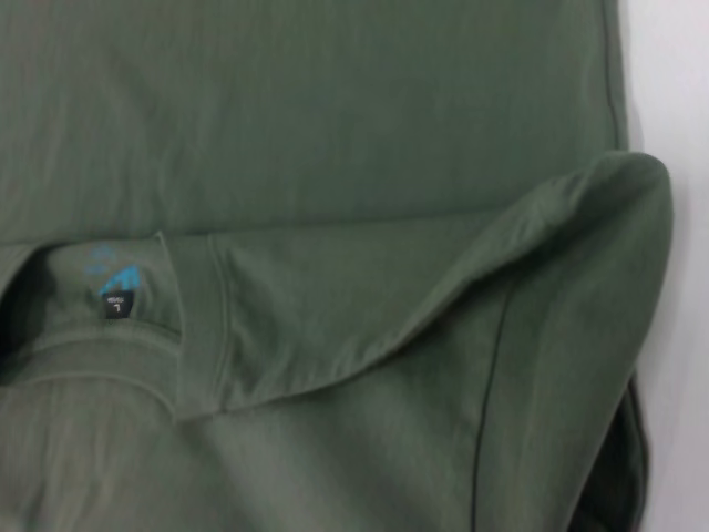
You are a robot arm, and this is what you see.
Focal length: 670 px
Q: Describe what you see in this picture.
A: A dark green shirt with a ribbed collar and a small black size label lies partly folded over on a white surface.
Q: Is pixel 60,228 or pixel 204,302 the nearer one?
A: pixel 204,302
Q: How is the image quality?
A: Soft and slightly blurry
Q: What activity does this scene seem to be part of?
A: Probably folding or handling clothes
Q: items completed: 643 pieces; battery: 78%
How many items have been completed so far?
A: So far, 643 pieces have been completed.
